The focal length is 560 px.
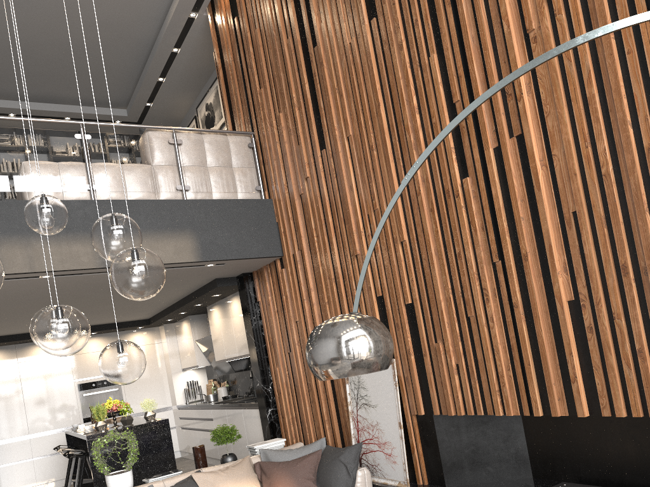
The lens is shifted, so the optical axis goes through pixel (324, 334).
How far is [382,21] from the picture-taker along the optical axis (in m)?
3.97

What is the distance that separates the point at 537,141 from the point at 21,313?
5.83m

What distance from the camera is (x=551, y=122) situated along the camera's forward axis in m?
2.96

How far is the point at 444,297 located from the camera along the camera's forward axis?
3.81 metres

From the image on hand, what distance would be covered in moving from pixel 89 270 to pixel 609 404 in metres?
4.11

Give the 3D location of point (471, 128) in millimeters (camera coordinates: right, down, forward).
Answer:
(897, -1256, 3392)

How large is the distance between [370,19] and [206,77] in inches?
177

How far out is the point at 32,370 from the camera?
28.3 feet

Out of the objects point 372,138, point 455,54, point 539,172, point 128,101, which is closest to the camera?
point 539,172

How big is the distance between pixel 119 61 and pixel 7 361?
4.69 m

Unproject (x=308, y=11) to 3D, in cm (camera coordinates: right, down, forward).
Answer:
(-14, -277, 476)

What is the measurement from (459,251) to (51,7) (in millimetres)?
5700

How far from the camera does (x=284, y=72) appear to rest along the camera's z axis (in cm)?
522

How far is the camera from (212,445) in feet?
26.5

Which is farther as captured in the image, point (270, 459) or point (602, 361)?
point (270, 459)

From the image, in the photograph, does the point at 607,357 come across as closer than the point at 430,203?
Yes

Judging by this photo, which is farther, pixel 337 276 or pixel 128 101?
pixel 128 101

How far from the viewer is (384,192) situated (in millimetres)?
4225

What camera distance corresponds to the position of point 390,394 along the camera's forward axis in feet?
14.4

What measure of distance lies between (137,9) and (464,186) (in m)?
5.20

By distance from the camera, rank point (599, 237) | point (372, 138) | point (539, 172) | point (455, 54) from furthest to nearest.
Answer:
point (372, 138) > point (455, 54) > point (539, 172) > point (599, 237)

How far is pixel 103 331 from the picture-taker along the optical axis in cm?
890

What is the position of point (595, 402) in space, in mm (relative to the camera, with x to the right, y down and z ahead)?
(1445, 366, 2966)
